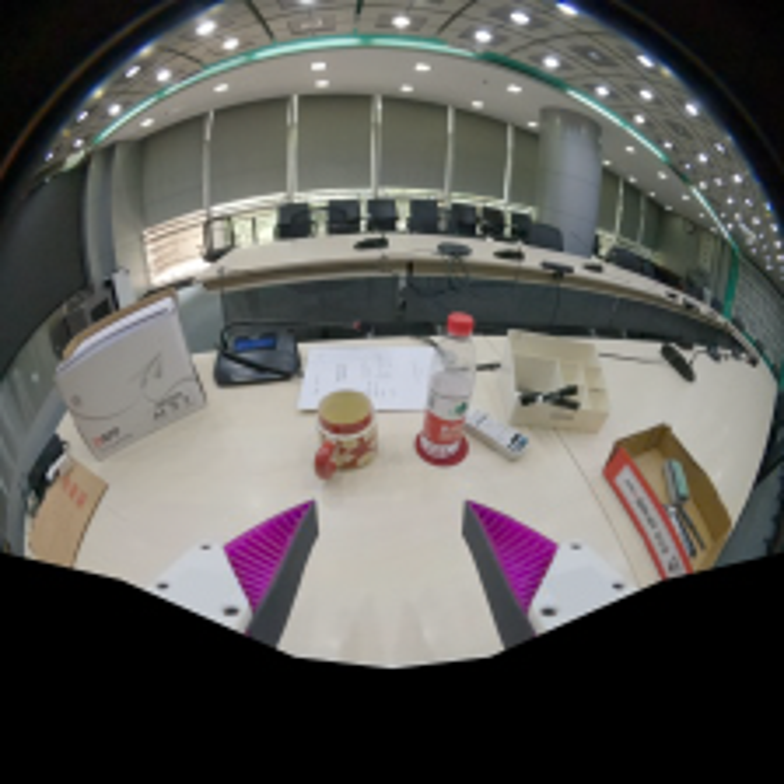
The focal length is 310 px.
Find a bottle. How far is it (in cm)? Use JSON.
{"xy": [442, 439], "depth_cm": 44.2}
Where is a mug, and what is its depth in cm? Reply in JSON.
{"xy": [348, 418], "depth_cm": 41.2}
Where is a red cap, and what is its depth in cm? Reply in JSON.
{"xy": [460, 323], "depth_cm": 35.2}
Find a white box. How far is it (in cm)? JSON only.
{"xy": [533, 362], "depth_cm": 56.4}
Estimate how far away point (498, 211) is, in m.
4.72
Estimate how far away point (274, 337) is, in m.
0.67
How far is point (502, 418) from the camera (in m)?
0.56
